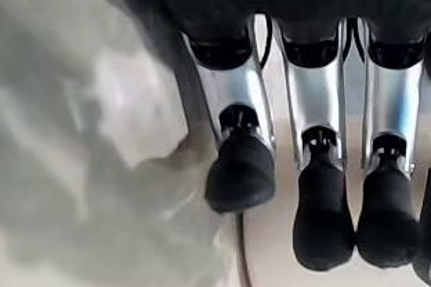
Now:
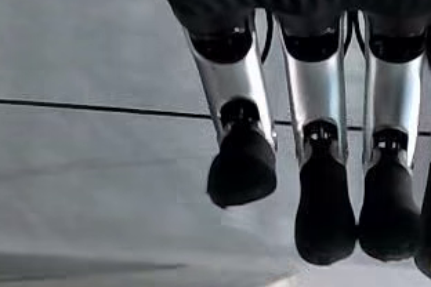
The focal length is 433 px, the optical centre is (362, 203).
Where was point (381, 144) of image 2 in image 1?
moved
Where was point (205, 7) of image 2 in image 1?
on the gripper
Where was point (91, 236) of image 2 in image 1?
hidden
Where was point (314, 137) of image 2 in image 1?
moved
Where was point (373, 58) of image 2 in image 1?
on the gripper
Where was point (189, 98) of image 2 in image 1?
hidden
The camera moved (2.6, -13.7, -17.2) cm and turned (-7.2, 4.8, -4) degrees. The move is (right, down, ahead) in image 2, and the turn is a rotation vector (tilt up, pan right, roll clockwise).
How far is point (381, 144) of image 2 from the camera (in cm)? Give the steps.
Same point in image 1: it moved, so can't triangulate
Depth ≈ 14.4 cm
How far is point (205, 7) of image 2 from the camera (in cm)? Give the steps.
Same point in image 1: it moves with the camera, so can't triangulate
Depth ≈ 9.5 cm
